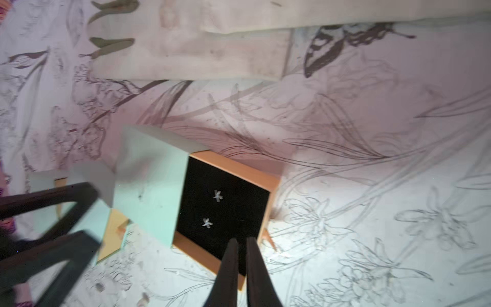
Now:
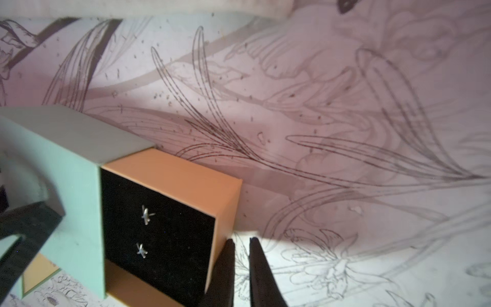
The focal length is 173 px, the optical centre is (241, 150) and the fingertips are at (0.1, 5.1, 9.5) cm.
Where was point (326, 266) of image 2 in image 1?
[312, 224]
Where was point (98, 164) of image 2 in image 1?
[188, 152]
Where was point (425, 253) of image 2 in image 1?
[369, 208]
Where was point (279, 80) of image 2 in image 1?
[278, 109]
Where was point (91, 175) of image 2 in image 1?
[183, 159]
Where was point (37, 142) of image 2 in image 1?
[151, 141]
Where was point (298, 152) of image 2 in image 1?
[290, 148]
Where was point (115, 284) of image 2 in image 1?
[179, 242]
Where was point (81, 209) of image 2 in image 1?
[169, 181]
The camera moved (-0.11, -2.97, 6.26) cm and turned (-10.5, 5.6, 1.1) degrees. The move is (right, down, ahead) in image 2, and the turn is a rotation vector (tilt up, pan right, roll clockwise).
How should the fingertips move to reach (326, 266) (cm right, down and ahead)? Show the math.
Match in image 1: (312, 224)
Lens distortion: small
With the camera's turn undone = (312, 224) rotated by (10.5, -5.6, -1.1) degrees = (291, 186)
Parallax in y = 186 − 266 = -80 px
Pixels from centre = 186 − 150 = 36 px
Depth = (focal length × move down − pixels from centre × move ahead) / parallax = (173 × (-2.97) − 36 × 6.26) / (-80) = (-513.81 − 225.36) / (-80) = -739.17 / (-80) = 9.2 cm
Right of the camera ≈ 4.6 cm
Down from the camera ≈ 5.8 cm
From the fingertips = (right, down, depth) − fingertips = (4.6, 5.8, 9.2) − (0.1, 5.1, 9.5) = (4.5, 0.7, -0.3) cm
Is that point where the fingertips would close? maybe
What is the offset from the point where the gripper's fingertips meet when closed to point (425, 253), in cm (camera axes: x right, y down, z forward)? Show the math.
Match in image 1: (369, 208)
Lens distortion: small
With the camera's turn undone = (369, 208) rotated by (10.5, -5.6, -1.1) degrees = (341, 170)
Parallax in x = 341 − 425 = -84 px
Pixels from centre = 341 − 241 = 100 px
Depth = (focal length × move right − pixels from centre × move ahead) / parallax = (173 × (-0.11) − 100 × 6.26) / (-84) = (-19.03 − 626) / (-84) = -645.03 / (-84) = 7.7 cm
Right of the camera ≈ 8.2 cm
Down from the camera ≈ 4.3 cm
From the fingertips = (right, down, depth) − fingertips = (8.2, 4.3, 7.7) − (0.1, 5.1, 9.5) = (8.1, -0.8, -1.8) cm
Is that point where the fingertips would close? no
